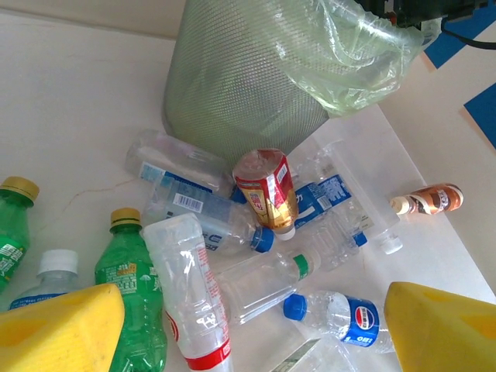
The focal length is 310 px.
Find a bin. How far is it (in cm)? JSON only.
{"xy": [233, 85], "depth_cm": 31.7}
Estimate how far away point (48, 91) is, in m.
0.394
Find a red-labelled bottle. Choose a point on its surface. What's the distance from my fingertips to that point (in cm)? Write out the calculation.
Where the fingertips would meet: at (253, 299), depth ≈ 9.4 cm
Red-labelled bottle: at (266, 190), depth ≈ 34.7 cm
Forward = object depth - fingertip depth = 34.7 - 9.4 = 25.3 cm
Right of the fingertips ≈ 1.9 cm
Down from the fingertips ≈ -3.0 cm
Distance = sqrt(forward^2 + right^2 + down^2) = sqrt(25.3^2 + 1.9^2 + (-3.0)^2) = 25.5 cm
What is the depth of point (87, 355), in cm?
7.6
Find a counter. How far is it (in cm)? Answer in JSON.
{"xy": [70, 100], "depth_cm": 40.2}
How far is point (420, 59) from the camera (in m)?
0.761
